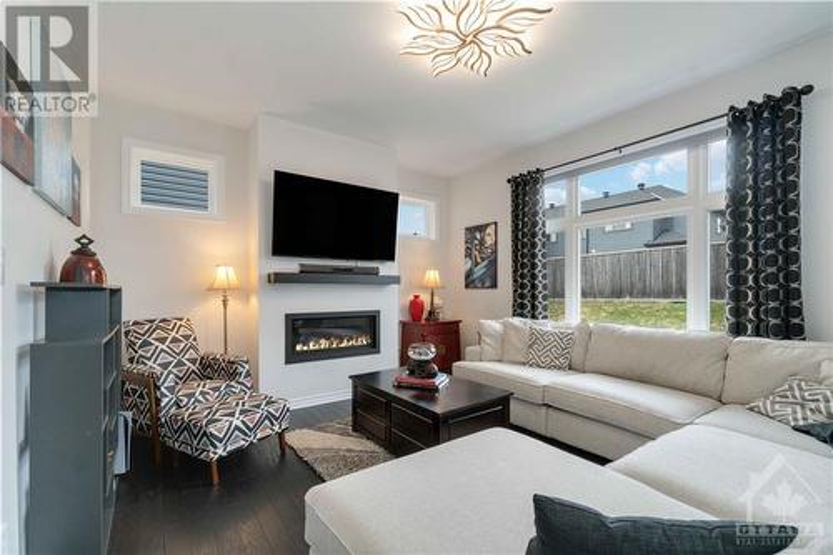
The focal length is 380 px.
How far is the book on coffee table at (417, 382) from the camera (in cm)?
259.2
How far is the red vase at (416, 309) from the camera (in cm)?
483.2
